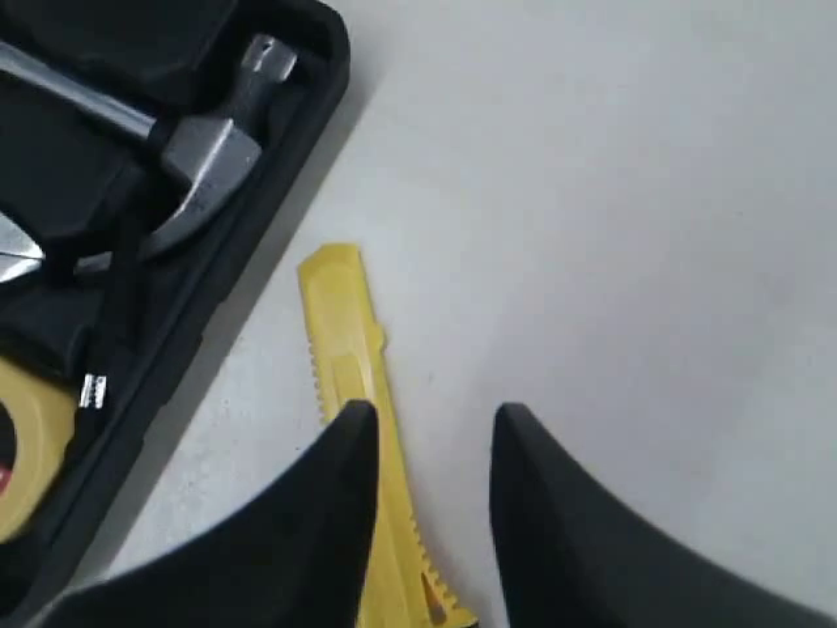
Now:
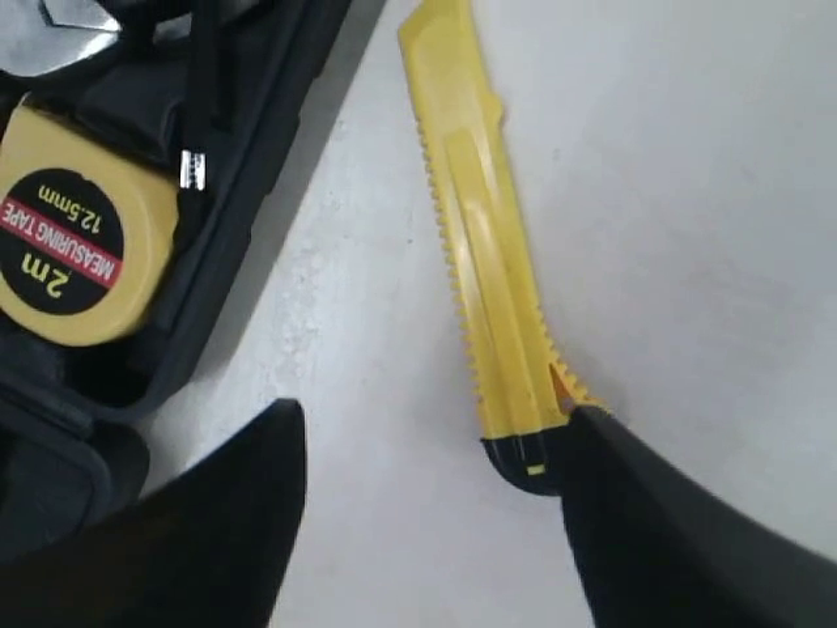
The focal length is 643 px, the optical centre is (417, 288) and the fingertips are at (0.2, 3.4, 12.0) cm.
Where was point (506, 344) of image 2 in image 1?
[381, 554]
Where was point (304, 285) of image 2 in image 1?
[191, 490]
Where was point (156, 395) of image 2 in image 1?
[32, 601]
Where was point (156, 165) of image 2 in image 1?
[59, 380]
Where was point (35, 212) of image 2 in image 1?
out of view
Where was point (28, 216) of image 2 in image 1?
out of view
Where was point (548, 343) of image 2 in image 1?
[421, 552]
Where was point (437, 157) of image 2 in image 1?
[325, 375]
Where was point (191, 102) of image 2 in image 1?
[101, 325]
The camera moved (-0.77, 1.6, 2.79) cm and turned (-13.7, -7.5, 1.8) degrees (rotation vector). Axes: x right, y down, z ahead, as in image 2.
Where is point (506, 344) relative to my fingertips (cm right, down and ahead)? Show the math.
In image 1: (381, 554)
Lens distortion: small
Without the rotation = (381, 554) rotated by (13.7, 7.5, -1.8) degrees = (471, 387)
Shift in y = 387 - 344 = 43 px
Pixels from centre = 387 - 288 = 99 px
Depth = (focal length * move down - pixels from centre * move ahead) / shift = (643 * 1.6 - 99 * 2.79) / 43 = (1028.8 - 276.21) / 43 = 752.59 / 43 = 17.5 cm
Right of the camera = (x - centre x) * depth / focal length = (506 - 417) * 17.5 / 643 = 2.4 cm
Down from the camera = (y - centre y) * depth / focal length = (344 - 288) * 17.5 / 643 = 1.5 cm
Offset = (right, down, depth) - fingertips = (2.4, 1.5, 17.5) - (0.2, 3.4, 12.0) = (2.2, -1.9, 5.5) cm
Between the fingers? no
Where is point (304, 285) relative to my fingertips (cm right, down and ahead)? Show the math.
In image 1: (191, 490)
Lens distortion: small
Without the rotation = (191, 490) rotated by (13.7, 7.5, -1.8) degrees = (293, 331)
Shift in y = 331 - 285 = 46 px
Pixels from centre = 331 - 288 = 43 px
Depth = (focal length * move down - pixels from centre * move ahead) / shift = (643 * 1.6 - 43 * 2.79) / 46 = (1028.8 - 119.97) / 46 = 908.83 / 46 = 19.8 cm
Right of the camera = (x - centre x) * depth / focal length = (304 - 417) * 19.8 / 643 = -3.5 cm
Down from the camera = (y - centre y) * depth / focal length = (285 - 288) * 19.8 / 643 = -0.1 cm
Offset = (right, down, depth) - fingertips = (-3.5, -0.1, 19.8) - (0.2, 3.4, 12.0) = (-3.7, -3.5, 7.8) cm
Between the fingers? no
